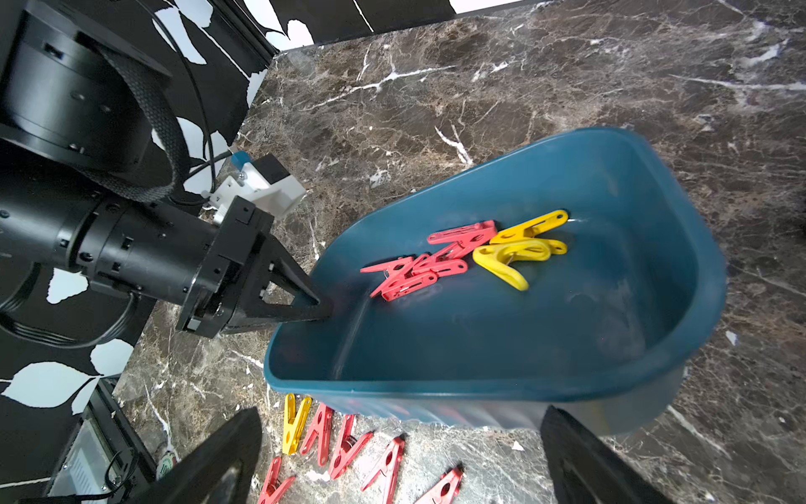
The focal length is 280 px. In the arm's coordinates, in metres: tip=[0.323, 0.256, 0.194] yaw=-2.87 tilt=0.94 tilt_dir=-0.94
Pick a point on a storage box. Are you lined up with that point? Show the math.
Storage box: at (632, 183)
Going straight down, the gripper lands at: (491, 400)
Error right in the image ≈ 0.104 m
Error up in the image ≈ 0.104 m
Image right, in the arm's axes = (cos(yaw), sin(yaw)) = (cos(-2.87), sin(-2.87)) = (-0.963, -0.268)
Image up, in the arm's axes = (-sin(yaw), cos(yaw)) = (0.268, -0.963)
Move = error right × image right + error up × image up = 0.104 × (-0.963, -0.268) + 0.104 × (0.268, -0.963) = (-0.072, -0.128) m
Target = tip + move = (0.323, 0.256) + (-0.072, -0.128) = (0.251, 0.128) m
Distance to move = √((-0.072)² + (-0.128)²) = 0.147 m
Lined up (within 0.02 m)? 0.147 ≥ 0.02, so no
